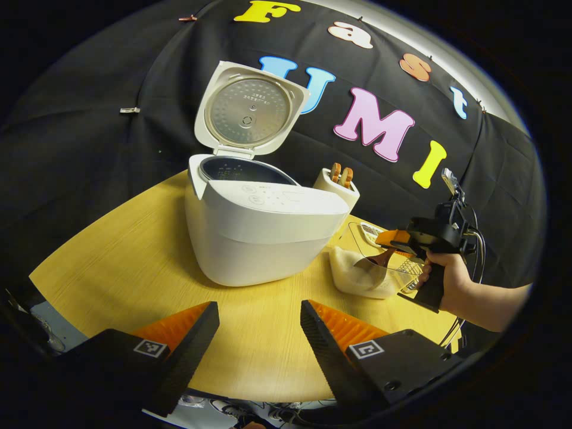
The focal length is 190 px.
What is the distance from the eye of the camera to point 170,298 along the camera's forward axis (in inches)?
8.39

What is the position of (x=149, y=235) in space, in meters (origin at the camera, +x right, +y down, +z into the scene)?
(-0.259, 0.044, 0.295)

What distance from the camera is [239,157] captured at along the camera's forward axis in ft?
1.356

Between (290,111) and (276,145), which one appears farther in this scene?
(276,145)

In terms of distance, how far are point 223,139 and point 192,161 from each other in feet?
0.332

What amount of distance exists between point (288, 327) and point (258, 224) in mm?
204

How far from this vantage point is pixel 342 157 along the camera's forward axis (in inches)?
29.59

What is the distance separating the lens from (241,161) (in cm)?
41.8

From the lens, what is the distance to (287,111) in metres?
0.395

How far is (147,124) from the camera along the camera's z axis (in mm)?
576

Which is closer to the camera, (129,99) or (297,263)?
(297,263)

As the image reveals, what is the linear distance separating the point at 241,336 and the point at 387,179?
882mm

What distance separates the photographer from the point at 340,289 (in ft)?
1.210

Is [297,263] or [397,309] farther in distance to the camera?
[397,309]

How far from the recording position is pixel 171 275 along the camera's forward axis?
0.817ft

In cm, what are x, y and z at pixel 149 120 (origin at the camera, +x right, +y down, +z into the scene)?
(-56.9, -47.6, 56.9)

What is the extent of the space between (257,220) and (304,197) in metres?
0.079
